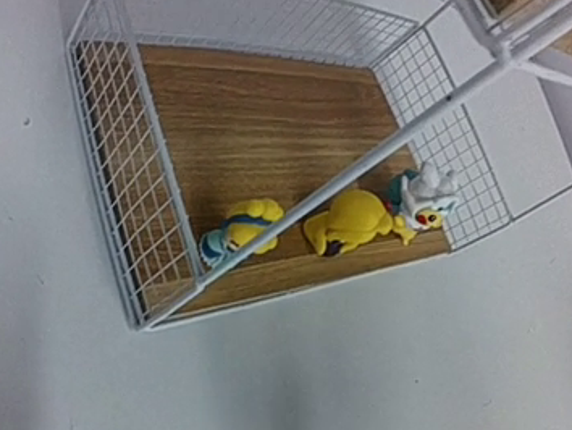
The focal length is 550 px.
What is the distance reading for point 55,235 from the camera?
28.5 centimetres

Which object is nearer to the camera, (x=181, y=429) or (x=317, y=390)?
(x=181, y=429)

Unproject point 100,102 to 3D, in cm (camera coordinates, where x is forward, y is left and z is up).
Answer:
(32.5, 11.4, 7.1)

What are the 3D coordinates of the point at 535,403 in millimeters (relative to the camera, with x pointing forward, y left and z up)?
(481, -247, -182)

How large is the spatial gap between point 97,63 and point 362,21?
332 millimetres

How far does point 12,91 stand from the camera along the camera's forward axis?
303mm

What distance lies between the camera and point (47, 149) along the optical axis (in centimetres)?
30.3

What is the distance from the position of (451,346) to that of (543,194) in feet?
1.110

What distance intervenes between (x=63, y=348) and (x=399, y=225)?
0.252m

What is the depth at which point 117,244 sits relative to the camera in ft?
0.987

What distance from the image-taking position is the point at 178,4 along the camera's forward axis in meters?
0.417

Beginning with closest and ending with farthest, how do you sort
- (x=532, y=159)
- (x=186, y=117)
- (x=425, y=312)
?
(x=186, y=117)
(x=425, y=312)
(x=532, y=159)

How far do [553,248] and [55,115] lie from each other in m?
0.578

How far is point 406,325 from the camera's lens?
0.415 m

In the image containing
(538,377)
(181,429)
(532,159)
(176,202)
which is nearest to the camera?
(176,202)

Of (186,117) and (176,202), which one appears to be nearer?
(176,202)

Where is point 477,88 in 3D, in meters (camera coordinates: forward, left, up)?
(0.129, -0.047, 0.032)

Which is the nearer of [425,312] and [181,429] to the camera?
[181,429]

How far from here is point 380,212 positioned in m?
0.346

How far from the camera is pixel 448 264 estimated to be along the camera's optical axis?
479 millimetres

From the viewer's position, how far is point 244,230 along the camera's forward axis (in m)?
0.290

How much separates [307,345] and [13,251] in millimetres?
193

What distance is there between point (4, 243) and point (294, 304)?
0.617 feet
